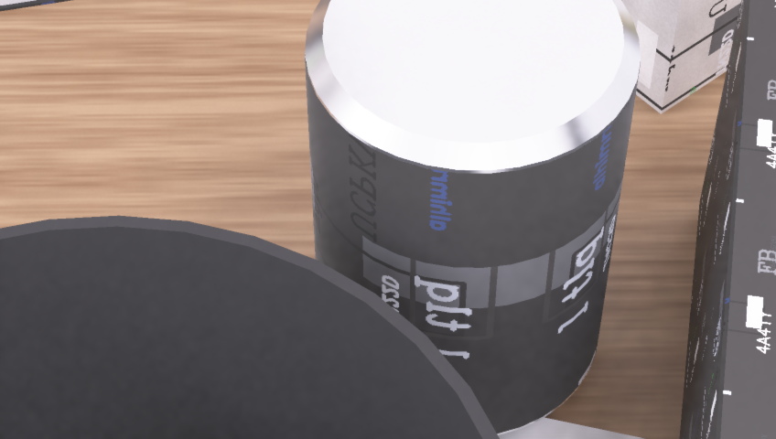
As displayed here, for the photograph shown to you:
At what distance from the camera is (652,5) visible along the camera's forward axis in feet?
1.633

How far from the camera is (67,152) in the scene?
513mm

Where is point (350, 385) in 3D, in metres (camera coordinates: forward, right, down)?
(0.382, -0.008, 0.036)

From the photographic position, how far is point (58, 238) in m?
0.371

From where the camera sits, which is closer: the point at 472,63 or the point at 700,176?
the point at 472,63

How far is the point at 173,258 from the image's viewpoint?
0.375 meters

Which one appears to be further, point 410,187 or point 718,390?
point 410,187

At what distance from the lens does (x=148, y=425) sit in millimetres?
424

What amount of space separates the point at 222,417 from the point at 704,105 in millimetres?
190

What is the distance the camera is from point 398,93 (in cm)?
37.3

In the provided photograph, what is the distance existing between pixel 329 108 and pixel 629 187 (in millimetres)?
153

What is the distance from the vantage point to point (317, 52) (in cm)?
38.3

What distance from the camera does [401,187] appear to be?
374mm

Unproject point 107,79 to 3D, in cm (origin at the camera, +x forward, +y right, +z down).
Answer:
(53.2, -8.5, -4.3)

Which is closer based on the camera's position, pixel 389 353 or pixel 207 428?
pixel 389 353

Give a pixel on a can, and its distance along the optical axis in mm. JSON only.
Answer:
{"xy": [477, 176], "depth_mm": 366}

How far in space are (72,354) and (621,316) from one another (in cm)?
15.4

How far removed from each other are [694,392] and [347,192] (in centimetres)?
9.8
